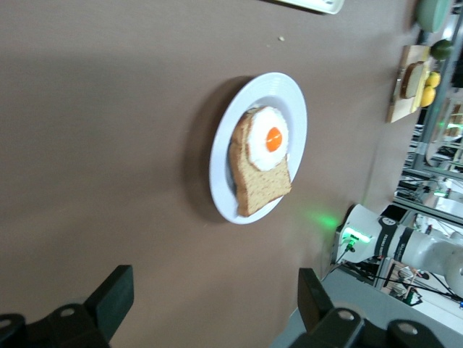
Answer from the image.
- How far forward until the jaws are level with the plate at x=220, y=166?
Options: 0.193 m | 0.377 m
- 0.193 m
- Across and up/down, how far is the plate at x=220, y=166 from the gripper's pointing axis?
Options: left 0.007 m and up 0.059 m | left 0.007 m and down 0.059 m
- left 0.007 m and up 0.059 m
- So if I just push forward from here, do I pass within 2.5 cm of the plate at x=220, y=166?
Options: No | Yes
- No
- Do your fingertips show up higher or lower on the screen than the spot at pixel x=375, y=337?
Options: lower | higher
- higher
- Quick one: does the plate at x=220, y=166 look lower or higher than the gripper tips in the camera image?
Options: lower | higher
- higher
